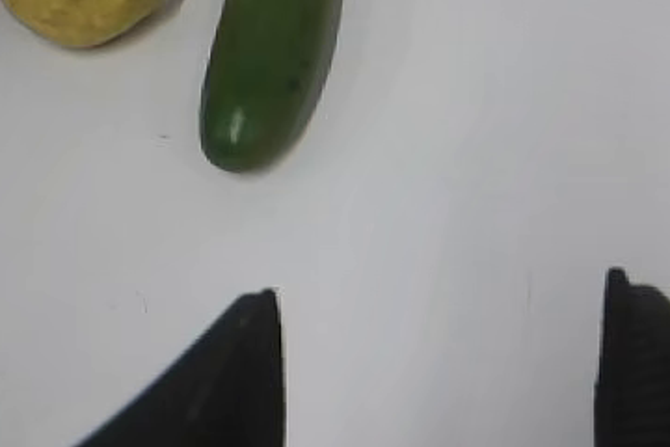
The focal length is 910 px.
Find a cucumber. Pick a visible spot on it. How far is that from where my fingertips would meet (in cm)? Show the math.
Where the fingertips would meet: pixel (444, 351), depth ≈ 12.1 cm
Cucumber: pixel (272, 10), depth ≈ 40.2 cm
Forward = object depth − fingertip depth = 40.2 − 12.1 = 28.1 cm
Right of the fingertips ≈ -7.8 cm
Down from the fingertips ≈ -9.1 cm
Total distance = √(forward² + right² + down²) = √(28.1² + (-7.8)² + (-9.1)²) = 30.5 cm
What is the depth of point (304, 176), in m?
0.40
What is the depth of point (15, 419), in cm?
34.0
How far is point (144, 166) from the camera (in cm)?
40.3
